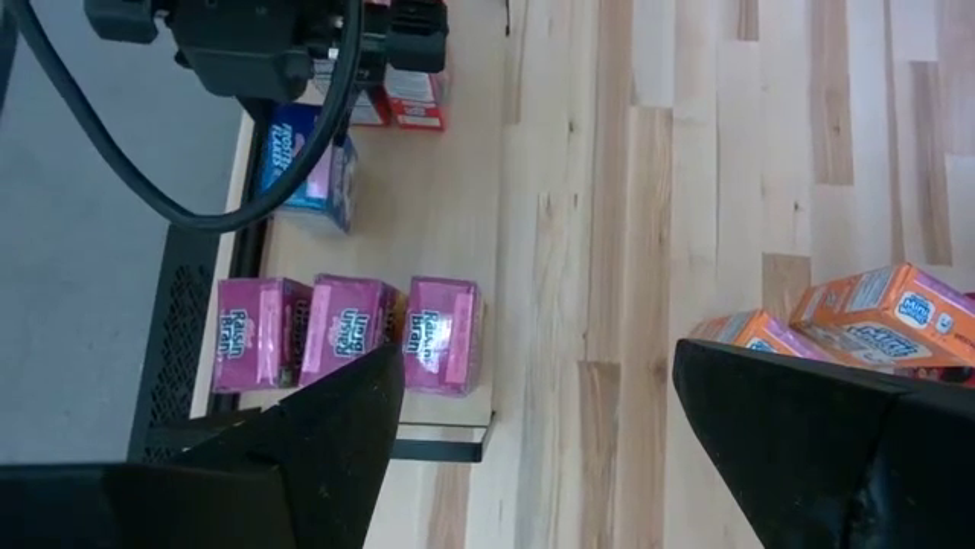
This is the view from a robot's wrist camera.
Along where the gripper points, the separation between its tips and the box at pixel [357, 304] is 19.7 cm.
The lateral shift required before the jaws line up with the orange carton at pixel [885, 317] is 27.3 cm to the right.
The axial distance from the jaws to the orange carton at pixel [885, 317] is 22.5 cm.
Measured along the approach axis, the fingertips are short of the magenta carton at pixel [262, 304] by 19.8 cm.
